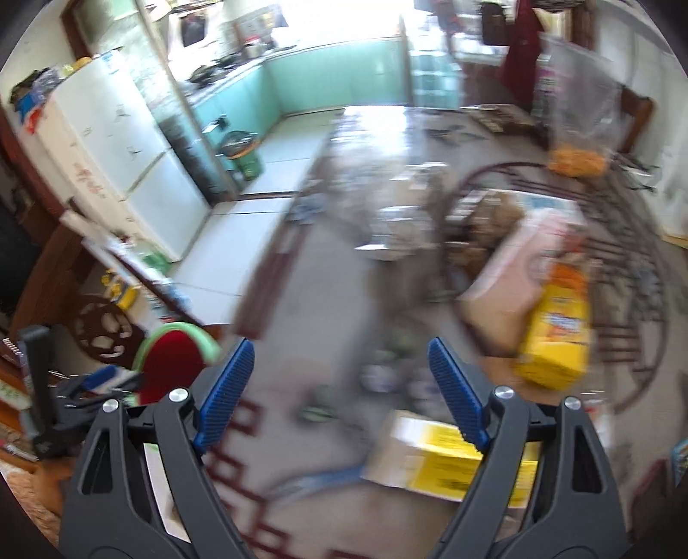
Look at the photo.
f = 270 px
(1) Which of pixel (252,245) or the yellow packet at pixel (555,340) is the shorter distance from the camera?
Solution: Comparing pixel (252,245) and the yellow packet at pixel (555,340), the smaller distance from the camera belongs to the yellow packet at pixel (555,340).
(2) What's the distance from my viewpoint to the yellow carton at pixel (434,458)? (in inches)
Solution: Measured from the camera, the yellow carton at pixel (434,458) is 5.9 inches away.
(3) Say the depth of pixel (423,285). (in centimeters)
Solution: The camera is separated from pixel (423,285) by 28.7 centimeters.
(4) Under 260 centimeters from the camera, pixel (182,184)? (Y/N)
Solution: Y
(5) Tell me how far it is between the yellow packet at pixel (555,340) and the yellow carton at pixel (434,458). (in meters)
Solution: From the yellow packet at pixel (555,340) to the yellow carton at pixel (434,458) it is 0.135 meters.
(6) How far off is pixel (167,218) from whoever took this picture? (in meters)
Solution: Seen from the camera, pixel (167,218) lies at a depth of 1.381 meters.
